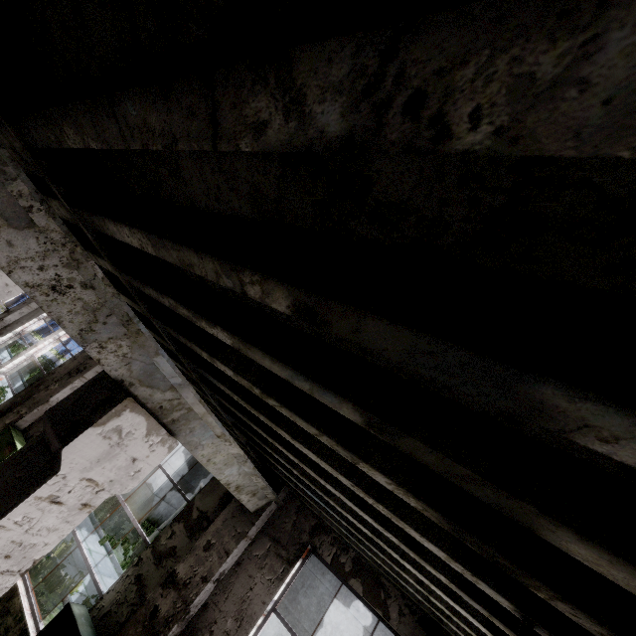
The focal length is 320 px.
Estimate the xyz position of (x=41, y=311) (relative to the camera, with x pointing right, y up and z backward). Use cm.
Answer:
(-978, 23, -1124)

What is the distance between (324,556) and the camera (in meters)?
4.35

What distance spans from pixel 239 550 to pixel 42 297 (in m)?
4.28

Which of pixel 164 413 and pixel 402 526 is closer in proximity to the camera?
pixel 402 526

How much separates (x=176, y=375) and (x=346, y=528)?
260cm

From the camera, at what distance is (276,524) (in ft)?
15.6

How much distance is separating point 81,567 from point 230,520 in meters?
7.97

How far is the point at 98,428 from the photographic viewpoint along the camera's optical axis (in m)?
2.45

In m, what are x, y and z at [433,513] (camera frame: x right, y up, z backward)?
(0.51, -0.85, -1.39)

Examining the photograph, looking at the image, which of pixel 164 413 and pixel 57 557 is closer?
pixel 164 413

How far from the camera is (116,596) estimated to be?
450 cm

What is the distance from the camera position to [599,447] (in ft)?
1.95

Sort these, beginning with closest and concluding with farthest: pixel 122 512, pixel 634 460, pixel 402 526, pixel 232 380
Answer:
1. pixel 634 460
2. pixel 402 526
3. pixel 232 380
4. pixel 122 512

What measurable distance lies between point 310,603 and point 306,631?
739 millimetres

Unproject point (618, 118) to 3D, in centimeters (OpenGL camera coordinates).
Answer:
(30, 20, -32)

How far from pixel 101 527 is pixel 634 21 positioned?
16.5 meters

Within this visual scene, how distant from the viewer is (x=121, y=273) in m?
2.60

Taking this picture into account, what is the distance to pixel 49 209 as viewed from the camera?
1786 mm

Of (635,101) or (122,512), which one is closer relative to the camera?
(635,101)

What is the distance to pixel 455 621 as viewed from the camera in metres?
2.91

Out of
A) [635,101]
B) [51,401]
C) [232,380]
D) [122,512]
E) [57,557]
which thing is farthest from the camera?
[122,512]

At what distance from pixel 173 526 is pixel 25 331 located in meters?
10.1

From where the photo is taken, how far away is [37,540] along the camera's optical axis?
7.76 ft
